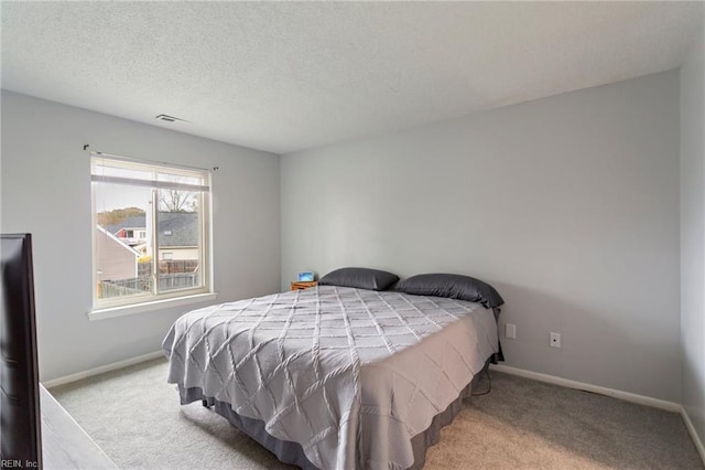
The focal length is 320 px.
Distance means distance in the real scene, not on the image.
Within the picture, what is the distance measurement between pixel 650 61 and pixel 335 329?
267 centimetres

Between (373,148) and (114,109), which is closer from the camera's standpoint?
(114,109)

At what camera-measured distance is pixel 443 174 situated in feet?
10.6

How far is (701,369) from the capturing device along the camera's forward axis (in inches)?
69.5

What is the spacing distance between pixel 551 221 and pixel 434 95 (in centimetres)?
140

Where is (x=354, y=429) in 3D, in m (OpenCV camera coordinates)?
(0.01, 0.79, 1.32)

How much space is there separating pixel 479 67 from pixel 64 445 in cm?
270

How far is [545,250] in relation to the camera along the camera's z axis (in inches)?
105

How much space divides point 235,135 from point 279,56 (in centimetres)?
182

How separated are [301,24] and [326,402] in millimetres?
1882

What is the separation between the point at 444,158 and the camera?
3.21m

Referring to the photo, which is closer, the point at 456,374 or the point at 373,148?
the point at 456,374

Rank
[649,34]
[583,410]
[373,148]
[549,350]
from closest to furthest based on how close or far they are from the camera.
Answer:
[649,34], [583,410], [549,350], [373,148]

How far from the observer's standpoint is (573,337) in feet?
8.40

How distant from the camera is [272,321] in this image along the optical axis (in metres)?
2.09

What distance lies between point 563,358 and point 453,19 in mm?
2583

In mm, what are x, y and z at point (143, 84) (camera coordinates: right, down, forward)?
(-1527, -1100, 2371)

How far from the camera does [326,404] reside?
1437 millimetres

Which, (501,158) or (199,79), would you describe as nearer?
(199,79)

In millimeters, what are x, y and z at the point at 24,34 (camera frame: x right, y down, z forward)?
(-1796, -1096, 1776)

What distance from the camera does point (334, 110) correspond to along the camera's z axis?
2947 millimetres

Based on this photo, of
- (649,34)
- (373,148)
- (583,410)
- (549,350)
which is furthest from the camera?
(373,148)

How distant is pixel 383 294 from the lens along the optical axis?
3.10 metres
